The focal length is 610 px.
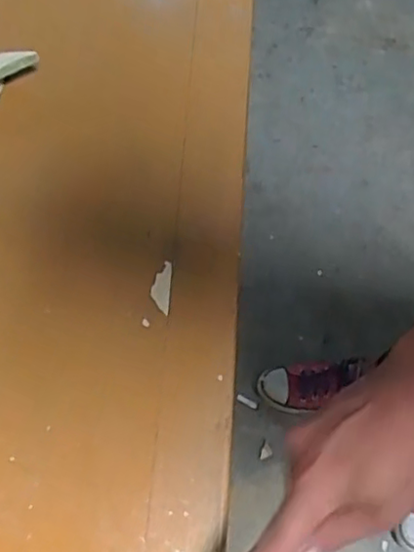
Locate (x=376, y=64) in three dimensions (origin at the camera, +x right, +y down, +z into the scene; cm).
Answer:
(40.1, -50.2, 144.1)

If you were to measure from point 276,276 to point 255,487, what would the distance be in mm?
420

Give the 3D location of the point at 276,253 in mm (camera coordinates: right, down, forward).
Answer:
(150, -50, 1318)

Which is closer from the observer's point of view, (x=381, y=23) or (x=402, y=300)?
(x=402, y=300)

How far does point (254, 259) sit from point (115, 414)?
88.7 cm

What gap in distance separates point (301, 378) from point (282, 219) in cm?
35.5

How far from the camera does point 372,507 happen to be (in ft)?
1.144

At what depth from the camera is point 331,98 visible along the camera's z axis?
4.641 ft

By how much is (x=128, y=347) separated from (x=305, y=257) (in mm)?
913

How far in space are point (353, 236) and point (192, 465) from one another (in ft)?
3.254

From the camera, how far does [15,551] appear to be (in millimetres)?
408

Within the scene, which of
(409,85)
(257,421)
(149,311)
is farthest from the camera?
(409,85)

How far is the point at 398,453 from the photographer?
0.350 meters

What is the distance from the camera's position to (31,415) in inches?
17.12

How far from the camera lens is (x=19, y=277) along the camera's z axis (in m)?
0.471

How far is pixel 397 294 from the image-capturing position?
1.303m

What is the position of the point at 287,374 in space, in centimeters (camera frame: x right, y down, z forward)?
(15.5, 18.9, 119.5)

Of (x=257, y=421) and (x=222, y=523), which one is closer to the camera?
(x=222, y=523)

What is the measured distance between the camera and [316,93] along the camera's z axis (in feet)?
4.668

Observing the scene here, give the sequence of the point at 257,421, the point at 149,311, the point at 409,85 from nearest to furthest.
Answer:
the point at 149,311 → the point at 257,421 → the point at 409,85

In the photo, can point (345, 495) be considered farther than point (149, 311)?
No

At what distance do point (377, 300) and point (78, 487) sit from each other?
98.5 centimetres

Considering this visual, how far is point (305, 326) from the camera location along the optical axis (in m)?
1.263
